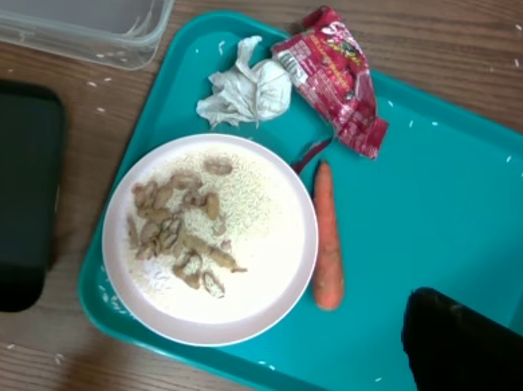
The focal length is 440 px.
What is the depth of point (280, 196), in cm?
38.4
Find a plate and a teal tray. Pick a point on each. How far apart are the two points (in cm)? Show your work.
Plate: pixel (195, 332), depth ≈ 38.5 cm
Teal tray: pixel (460, 210), depth ≈ 40.6 cm
Difference in the image plane ≈ 27.0 cm
Depth difference = 40.6 - 38.5 = 2.1 cm
Distance = sqrt(difference in the image plane^2 + depth difference^2) = sqrt(27.0^2 + 2.1^2) = 27.1 cm
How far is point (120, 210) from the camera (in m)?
0.379
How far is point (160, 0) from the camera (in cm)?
37.9
